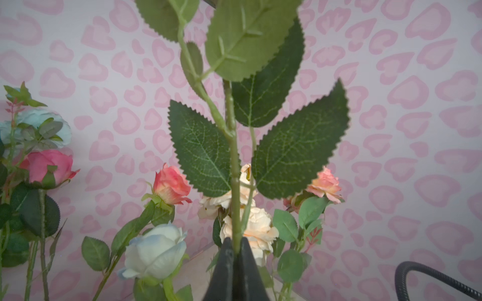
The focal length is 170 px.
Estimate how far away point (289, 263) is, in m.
0.196
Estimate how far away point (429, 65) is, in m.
0.403
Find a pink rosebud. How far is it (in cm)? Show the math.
Position in the image: (171, 187)
Edges: (170, 166), (173, 204)
Size in the image = sqrt((173 - 170)**2 + (204 - 166)**2) = 38 px
Actual size ~ 6.2 cm
Distance = focal length * actual size / size in the image = 170 * 6.2 / 38 = 27.7 cm
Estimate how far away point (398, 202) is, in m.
0.448
